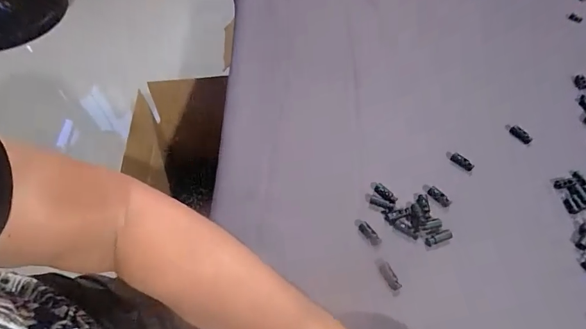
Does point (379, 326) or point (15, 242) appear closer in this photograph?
point (15, 242)

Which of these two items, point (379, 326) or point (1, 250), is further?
point (379, 326)

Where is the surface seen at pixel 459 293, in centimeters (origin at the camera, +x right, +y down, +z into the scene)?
(27.2, 21.1, 60.1)

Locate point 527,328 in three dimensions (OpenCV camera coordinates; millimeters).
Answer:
(361, 252, 565)

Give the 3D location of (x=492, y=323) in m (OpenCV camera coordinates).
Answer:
(0.320, 0.255, 0.590)

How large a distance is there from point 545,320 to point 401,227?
1.241 ft

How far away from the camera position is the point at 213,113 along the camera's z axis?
81.1 cm

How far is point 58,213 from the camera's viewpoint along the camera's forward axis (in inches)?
9.20

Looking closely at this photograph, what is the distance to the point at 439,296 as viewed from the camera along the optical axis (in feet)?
2.02

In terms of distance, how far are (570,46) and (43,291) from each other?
68.9 cm

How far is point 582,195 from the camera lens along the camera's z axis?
37.0 centimetres

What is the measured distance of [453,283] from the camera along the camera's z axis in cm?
60.2

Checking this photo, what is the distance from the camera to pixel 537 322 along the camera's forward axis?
1.827 ft

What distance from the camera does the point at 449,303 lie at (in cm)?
61.0

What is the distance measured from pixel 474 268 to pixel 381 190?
32.2cm

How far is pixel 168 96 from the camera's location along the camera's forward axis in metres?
0.79

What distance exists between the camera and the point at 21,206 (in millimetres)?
213

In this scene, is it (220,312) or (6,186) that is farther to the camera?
(220,312)

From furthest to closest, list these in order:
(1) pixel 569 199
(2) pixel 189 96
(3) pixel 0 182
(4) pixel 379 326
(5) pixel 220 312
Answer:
(2) pixel 189 96, (1) pixel 569 199, (4) pixel 379 326, (5) pixel 220 312, (3) pixel 0 182

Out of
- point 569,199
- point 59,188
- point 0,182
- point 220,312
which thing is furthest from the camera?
point 569,199

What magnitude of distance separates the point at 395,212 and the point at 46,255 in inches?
11.43

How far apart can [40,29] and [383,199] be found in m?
1.66

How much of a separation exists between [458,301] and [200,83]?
632 millimetres
